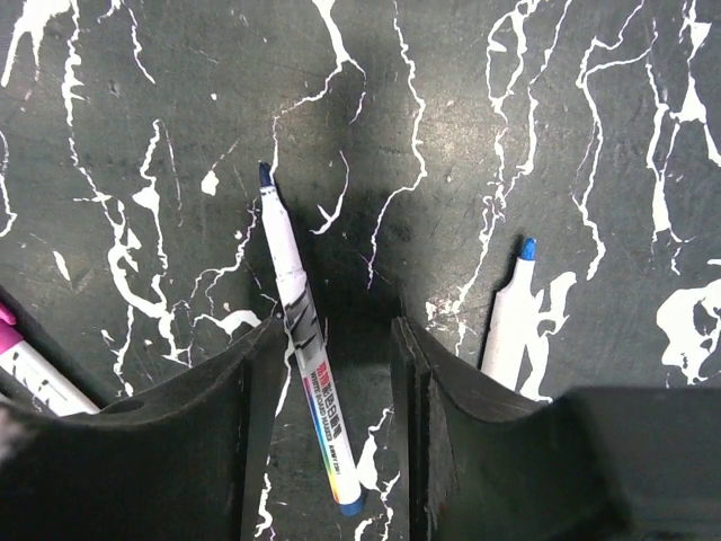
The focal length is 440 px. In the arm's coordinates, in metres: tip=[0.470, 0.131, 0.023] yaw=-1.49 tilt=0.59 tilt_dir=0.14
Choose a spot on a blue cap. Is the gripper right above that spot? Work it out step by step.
Blue cap: pixel (530, 245)
Going straight down, the gripper lands at: (338, 318)
Error right in the image ≈ 0.062 m
Error up in the image ≈ 0.029 m
Image right, in the arm's axes = (cos(yaw), sin(yaw)) = (cos(-1.49), sin(-1.49)) = (0.081, -0.997)
Image up, in the arm's axes = (-sin(yaw), cos(yaw)) = (0.997, 0.081)
Move = error right · image right + error up · image up = 0.062 · (0.081, -0.997) + 0.029 · (0.997, 0.081) = (0.034, -0.059) m
New position = tip + move = (0.470, 0.131) + (0.034, -0.059) = (0.504, 0.072) m
Length of the move = √(0.034² + (-0.059)²) = 0.068 m
Lined up (within 0.02 m)? 0.068 ≥ 0.02, so no
